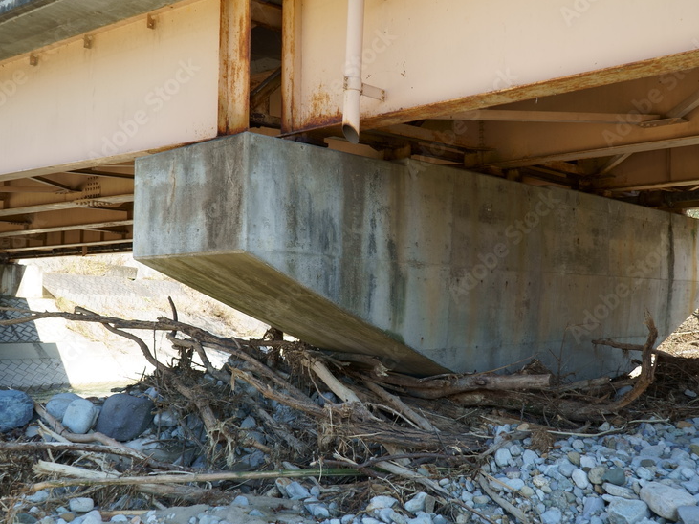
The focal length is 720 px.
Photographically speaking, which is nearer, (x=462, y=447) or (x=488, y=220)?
(x=462, y=447)

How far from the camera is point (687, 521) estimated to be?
189 inches

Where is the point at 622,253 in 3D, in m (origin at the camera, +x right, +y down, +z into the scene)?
(4.26, -0.13, 10.92)

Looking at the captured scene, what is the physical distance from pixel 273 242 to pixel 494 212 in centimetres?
355

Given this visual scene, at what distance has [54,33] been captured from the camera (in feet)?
26.2

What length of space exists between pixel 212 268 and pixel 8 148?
13.9 feet

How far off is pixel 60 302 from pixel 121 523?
80.4 feet

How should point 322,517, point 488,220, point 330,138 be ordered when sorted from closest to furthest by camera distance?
point 322,517 → point 330,138 → point 488,220

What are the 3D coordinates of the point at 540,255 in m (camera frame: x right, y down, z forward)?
(2.52, -0.08, 9.29)

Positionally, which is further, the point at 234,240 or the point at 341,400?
the point at 341,400

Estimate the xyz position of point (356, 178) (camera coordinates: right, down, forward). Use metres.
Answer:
(0.07, -0.81, 6.97)

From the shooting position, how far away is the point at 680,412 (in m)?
7.27

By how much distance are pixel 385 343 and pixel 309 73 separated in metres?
2.87

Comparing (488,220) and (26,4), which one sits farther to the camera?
(488,220)

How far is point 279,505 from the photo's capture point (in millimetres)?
6140

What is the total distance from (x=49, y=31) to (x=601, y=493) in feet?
23.4

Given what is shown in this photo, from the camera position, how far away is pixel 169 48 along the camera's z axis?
7.17 metres

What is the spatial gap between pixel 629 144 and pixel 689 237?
609cm

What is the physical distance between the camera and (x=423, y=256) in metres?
7.65

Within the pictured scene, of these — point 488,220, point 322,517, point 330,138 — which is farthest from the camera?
point 488,220

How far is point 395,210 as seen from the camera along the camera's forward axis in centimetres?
738

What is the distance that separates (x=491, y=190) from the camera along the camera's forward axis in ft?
28.2

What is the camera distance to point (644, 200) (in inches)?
471
